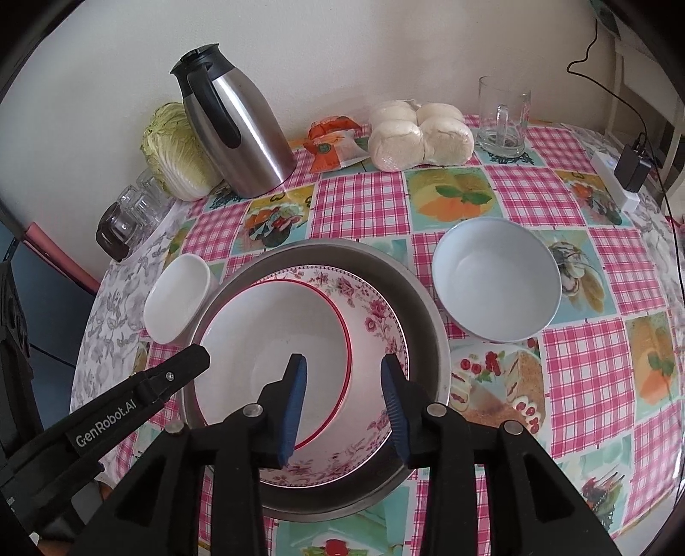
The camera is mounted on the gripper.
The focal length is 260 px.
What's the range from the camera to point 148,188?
43.7 cm
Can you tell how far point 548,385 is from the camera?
17.1 cm
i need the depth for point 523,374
18.5 cm
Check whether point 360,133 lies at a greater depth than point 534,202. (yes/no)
Yes
